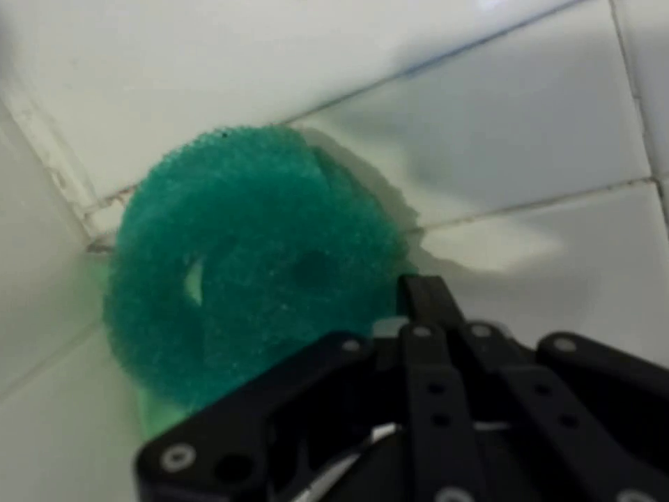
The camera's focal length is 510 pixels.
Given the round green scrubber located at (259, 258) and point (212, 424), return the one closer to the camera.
point (212, 424)

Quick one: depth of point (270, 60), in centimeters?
about 18.8 cm

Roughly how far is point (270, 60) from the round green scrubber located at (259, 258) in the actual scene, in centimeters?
about 7.7 cm

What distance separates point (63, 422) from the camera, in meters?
about 0.232 m

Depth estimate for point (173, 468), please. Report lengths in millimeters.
about 83 mm

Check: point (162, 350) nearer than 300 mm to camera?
yes

